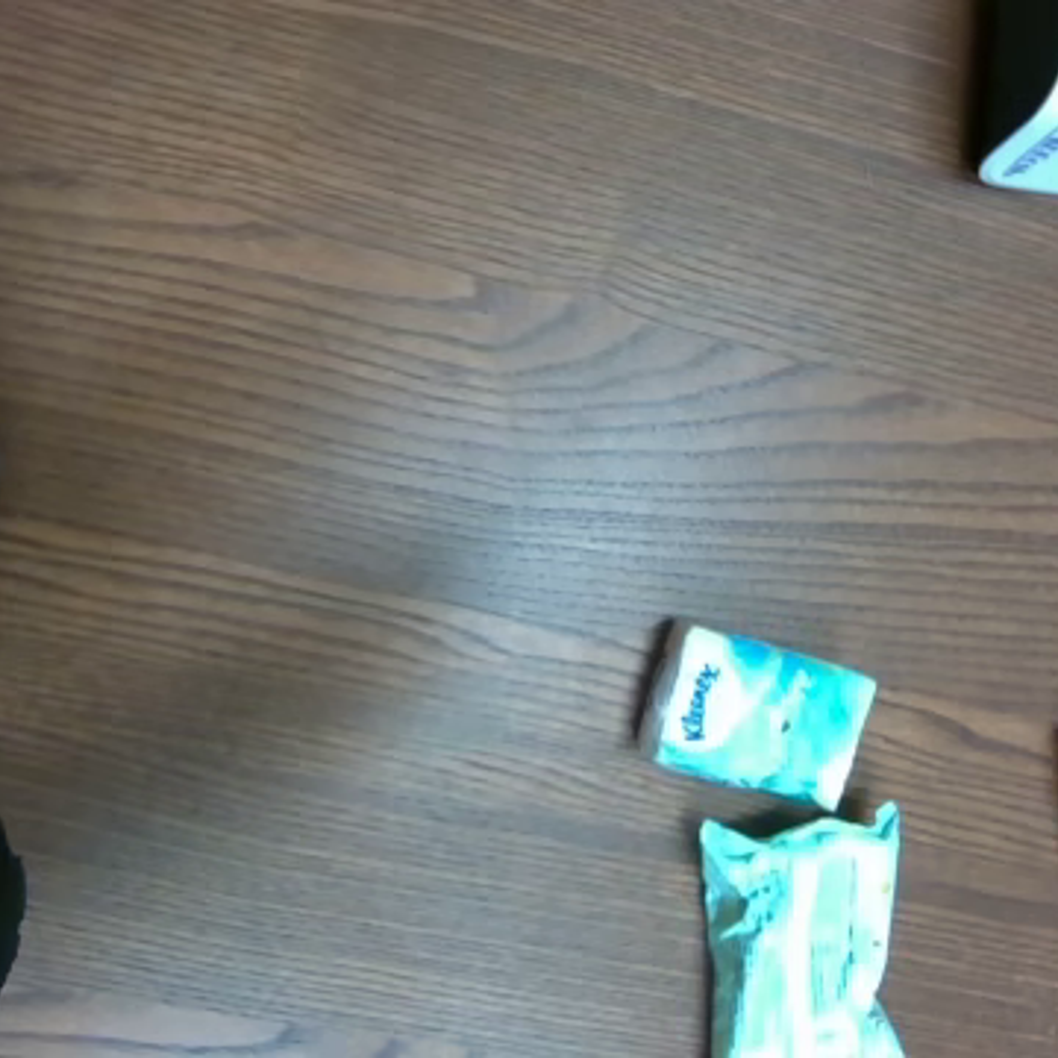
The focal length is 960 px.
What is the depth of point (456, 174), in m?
0.358
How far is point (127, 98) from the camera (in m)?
0.341
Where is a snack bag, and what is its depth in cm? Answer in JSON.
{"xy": [797, 886], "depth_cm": 34.8}
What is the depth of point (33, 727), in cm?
33.6
